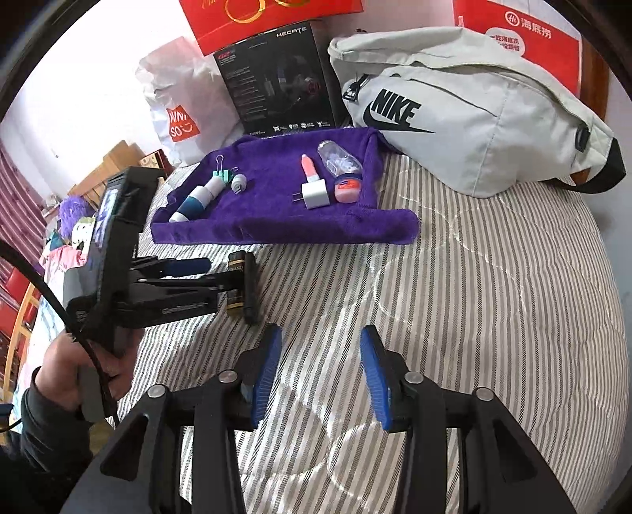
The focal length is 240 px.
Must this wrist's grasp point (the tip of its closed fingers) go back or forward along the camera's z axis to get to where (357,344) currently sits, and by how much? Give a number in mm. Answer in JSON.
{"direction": "forward", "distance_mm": 61}

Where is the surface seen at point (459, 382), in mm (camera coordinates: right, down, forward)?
(106, 88, 151)

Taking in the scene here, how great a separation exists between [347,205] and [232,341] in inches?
7.67

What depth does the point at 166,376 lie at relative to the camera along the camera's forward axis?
0.205 metres

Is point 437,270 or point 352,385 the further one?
point 437,270

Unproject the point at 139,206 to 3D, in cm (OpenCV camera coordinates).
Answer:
(-11.1, -3.8, 11.4)

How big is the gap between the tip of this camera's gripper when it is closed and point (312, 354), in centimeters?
7.3

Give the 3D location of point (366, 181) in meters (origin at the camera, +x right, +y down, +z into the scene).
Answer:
(0.049, -0.095, 0.249)

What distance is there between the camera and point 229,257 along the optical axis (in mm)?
264

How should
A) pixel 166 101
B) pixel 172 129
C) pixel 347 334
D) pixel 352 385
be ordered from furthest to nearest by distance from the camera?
pixel 172 129 → pixel 166 101 → pixel 347 334 → pixel 352 385

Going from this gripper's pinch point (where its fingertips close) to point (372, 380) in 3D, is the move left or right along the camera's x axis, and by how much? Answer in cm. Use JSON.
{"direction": "right", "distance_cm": 1.9}

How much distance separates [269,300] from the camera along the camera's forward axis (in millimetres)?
233

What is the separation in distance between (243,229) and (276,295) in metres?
0.087

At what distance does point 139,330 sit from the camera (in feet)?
0.445

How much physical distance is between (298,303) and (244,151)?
12.76 inches

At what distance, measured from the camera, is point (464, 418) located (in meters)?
0.060

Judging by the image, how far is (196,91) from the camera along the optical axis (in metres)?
0.335

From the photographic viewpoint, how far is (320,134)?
1.131ft

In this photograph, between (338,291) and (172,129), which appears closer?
(338,291)

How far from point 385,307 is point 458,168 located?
0.184m

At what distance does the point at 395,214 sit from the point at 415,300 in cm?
7.9

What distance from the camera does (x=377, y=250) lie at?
23.6cm

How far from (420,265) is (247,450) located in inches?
8.93

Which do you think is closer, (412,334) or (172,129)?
(412,334)

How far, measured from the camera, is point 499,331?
0.163 metres

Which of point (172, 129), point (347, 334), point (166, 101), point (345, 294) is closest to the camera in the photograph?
point (347, 334)

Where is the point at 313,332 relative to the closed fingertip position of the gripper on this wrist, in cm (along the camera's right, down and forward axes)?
(-0.8, 1.8, 7.6)
